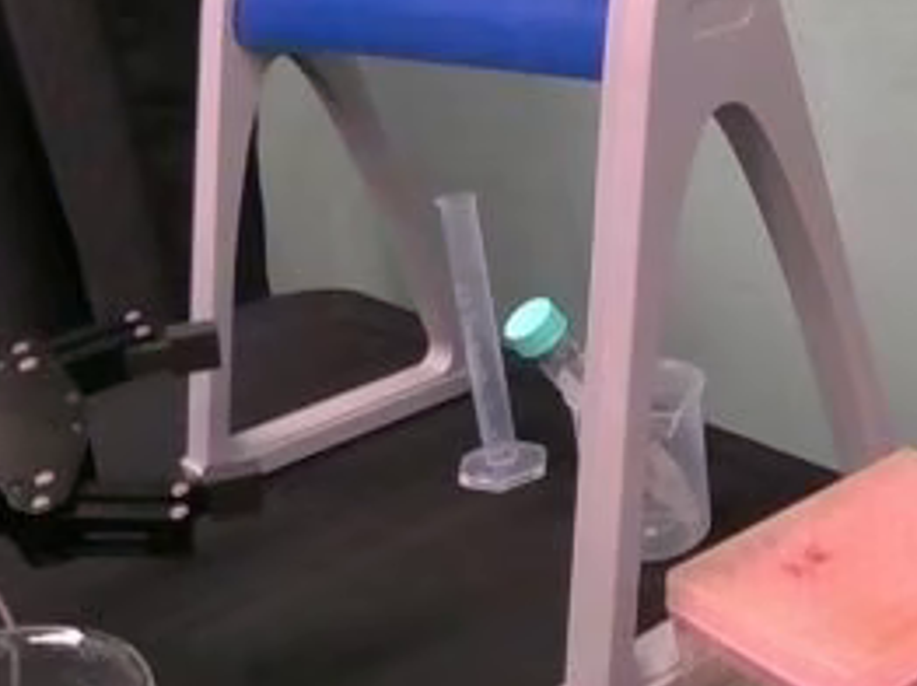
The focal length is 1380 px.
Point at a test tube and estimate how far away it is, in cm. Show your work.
Position in the image: (502, 463)
Opposite edges: (482, 236), (504, 487)
Apparent size = sqrt((504 - 482)**2 + (487 - 236)**2) = 252 px
Physical size ~ 11.6 cm
Distance from the camera = focal length * physical size / apparent size = 1380 * 11.6 / 252 = 63.5 cm
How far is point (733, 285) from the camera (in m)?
1.008
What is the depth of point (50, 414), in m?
0.455
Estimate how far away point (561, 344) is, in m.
0.515
